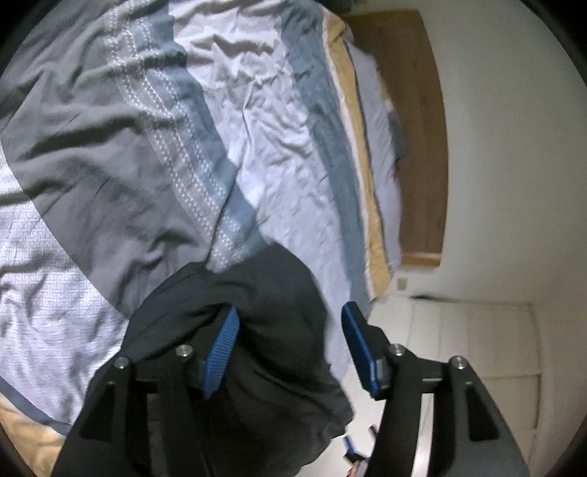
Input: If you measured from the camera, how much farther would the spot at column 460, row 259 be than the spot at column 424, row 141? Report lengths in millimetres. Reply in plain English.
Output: Roughly 375 millimetres.
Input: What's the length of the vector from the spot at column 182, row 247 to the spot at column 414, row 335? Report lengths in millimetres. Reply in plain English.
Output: They're about 1985 millimetres apart.
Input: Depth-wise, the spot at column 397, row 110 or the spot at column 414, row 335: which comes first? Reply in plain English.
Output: That's the spot at column 397, row 110.
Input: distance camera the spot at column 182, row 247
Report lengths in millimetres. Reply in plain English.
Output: 258 millimetres, roughly.
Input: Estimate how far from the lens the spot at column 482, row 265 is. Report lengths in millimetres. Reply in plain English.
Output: Approximately 1361 millimetres.
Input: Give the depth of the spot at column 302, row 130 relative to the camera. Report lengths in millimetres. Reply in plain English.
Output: Its depth is about 484 millimetres.
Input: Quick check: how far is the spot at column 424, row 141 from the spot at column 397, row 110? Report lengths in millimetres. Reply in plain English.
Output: ~239 millimetres
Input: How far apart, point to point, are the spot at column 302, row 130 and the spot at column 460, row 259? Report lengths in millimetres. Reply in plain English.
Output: Around 1695 millimetres, point to point.
